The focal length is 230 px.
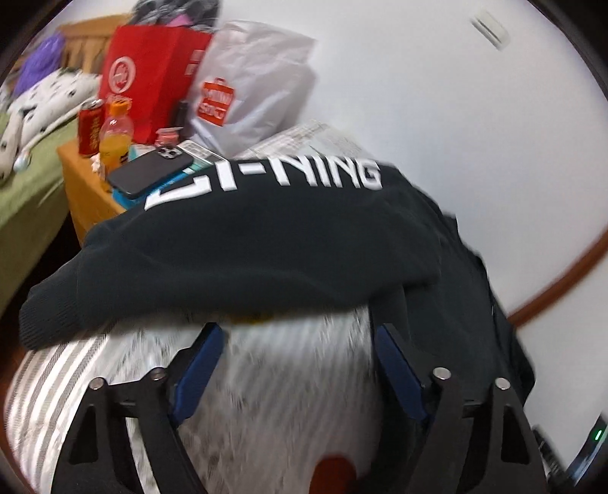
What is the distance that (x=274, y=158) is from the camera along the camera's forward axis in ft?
0.764

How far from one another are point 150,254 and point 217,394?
0.267ft

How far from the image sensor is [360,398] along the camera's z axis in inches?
5.15

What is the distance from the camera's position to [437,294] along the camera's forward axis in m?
0.251

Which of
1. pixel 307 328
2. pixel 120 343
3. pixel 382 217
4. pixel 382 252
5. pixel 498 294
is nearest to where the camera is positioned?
pixel 120 343

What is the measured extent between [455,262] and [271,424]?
422 mm

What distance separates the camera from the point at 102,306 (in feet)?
0.249

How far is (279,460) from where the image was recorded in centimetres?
8.6

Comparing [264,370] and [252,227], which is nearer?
[264,370]

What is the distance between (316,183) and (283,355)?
0.589 feet

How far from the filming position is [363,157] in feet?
1.413

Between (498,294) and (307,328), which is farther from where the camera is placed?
(498,294)

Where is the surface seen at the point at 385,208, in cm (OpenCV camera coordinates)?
(10.2, -6.6, 26.0)

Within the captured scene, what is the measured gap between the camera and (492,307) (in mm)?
415

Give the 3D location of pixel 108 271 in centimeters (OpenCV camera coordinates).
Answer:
(-9.1, 0.4, 8.3)

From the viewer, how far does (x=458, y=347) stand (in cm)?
21.9

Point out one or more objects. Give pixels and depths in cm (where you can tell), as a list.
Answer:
- desk (75,372)
- lettered sleeve (235,243): 14.5 cm
- phone (148,171): 26.2 cm

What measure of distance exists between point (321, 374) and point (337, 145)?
0.386 meters
